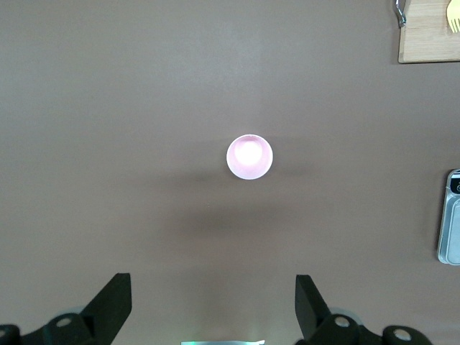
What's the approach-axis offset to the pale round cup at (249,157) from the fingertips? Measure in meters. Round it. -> 0.36 meters
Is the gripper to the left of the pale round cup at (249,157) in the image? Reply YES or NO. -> YES
